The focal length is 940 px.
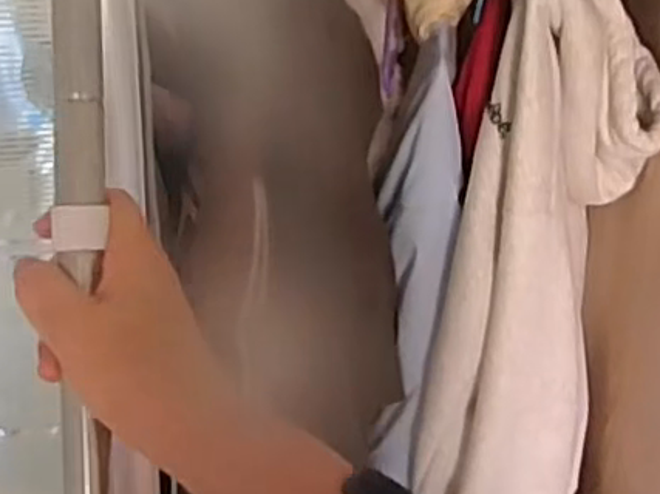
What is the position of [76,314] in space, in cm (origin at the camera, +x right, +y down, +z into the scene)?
(-10.4, 2.7, 38.2)

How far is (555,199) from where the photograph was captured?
92.3cm

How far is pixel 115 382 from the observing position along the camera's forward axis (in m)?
0.38

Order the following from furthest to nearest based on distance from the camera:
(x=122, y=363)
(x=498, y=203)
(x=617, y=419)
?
(x=617, y=419), (x=498, y=203), (x=122, y=363)

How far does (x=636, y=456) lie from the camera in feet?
3.90

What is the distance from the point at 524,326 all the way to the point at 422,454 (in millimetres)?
204

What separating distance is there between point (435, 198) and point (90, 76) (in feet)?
2.00

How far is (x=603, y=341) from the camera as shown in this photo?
48.86 inches

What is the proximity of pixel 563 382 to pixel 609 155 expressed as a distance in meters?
0.25

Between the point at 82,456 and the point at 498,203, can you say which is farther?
the point at 498,203

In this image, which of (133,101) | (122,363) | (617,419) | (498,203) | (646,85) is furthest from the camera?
(617,419)

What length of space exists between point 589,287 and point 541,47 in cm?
48.2

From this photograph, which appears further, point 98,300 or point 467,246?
point 467,246

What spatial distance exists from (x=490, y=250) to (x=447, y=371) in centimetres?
14.3

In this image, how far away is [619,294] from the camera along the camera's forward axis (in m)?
1.21

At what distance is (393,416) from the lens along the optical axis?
1090 mm

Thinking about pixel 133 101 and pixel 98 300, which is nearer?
pixel 98 300

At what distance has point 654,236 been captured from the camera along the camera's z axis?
1.10m

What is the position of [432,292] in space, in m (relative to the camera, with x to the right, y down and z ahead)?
(0.107, 0.048, 0.997)

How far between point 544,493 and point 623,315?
286 millimetres

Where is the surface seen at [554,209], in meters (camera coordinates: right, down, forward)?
(0.217, -0.037, 0.919)

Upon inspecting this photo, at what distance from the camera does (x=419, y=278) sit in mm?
999

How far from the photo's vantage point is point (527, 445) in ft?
3.23
